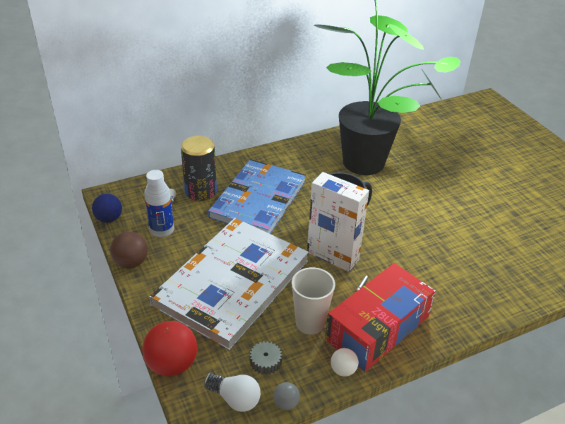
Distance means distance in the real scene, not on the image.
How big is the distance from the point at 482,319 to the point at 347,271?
0.248 m

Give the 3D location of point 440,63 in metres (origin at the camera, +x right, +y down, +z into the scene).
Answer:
(0.302, -0.284, 1.234)

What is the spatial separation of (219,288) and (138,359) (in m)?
0.929

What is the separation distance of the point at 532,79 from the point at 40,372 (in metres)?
2.934

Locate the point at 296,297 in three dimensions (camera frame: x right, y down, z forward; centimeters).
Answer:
(2.2, 13.6, 102.1)

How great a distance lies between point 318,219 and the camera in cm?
115.1

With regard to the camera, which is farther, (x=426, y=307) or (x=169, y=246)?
(x=169, y=246)

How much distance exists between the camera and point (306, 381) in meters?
1.004

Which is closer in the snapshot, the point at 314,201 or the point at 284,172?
the point at 314,201

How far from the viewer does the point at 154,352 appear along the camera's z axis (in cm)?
96.0

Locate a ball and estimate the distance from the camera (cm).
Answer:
[344, 362], 98.6 cm

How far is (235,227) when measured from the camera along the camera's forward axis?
123.3 centimetres

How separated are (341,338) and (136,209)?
0.519 m

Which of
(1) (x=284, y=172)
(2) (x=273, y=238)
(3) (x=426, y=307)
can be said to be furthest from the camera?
(1) (x=284, y=172)

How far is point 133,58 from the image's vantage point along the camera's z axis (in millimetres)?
1337

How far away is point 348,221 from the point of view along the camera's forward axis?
111.2 centimetres

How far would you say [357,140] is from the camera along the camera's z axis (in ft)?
4.390

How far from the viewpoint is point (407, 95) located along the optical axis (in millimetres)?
1748
